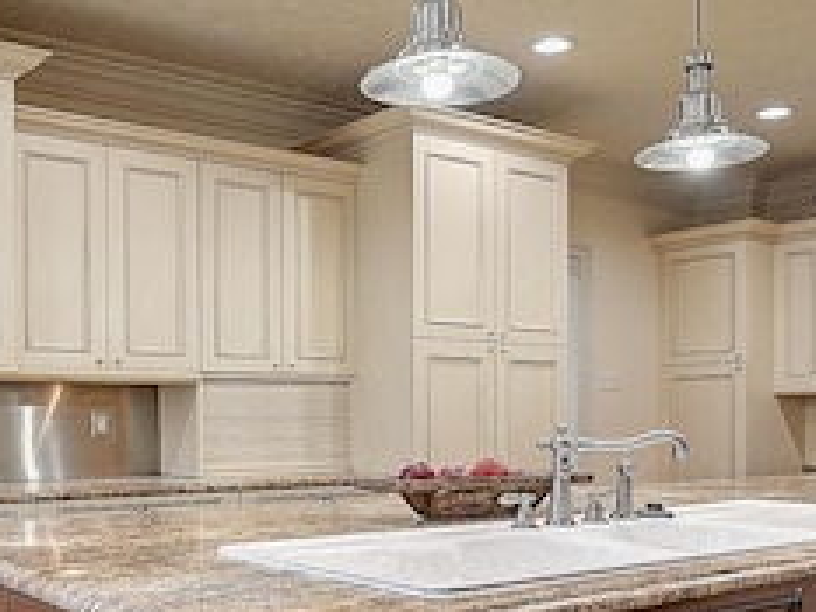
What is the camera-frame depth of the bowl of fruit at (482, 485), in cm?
225.4
